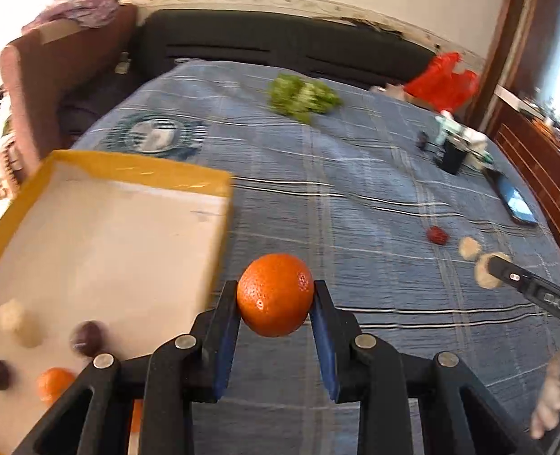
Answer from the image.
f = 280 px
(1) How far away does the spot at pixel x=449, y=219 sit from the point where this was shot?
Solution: Roughly 320 mm from the viewpoint.
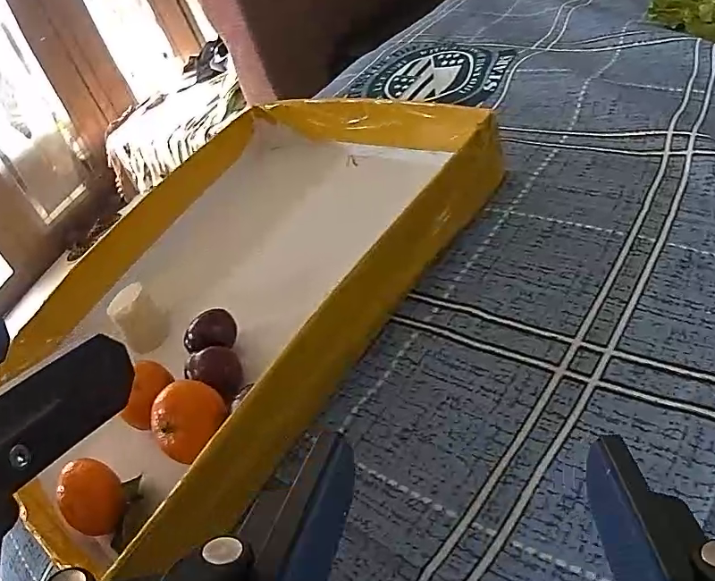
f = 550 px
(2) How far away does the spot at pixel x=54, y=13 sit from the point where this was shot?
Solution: Roughly 2436 mm from the viewpoint.
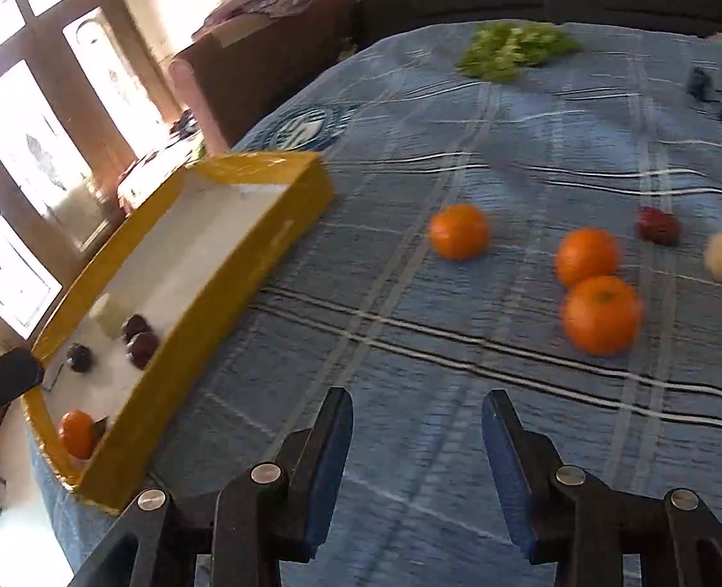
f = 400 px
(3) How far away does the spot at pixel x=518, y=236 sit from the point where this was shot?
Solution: Roughly 225 mm from the viewpoint.
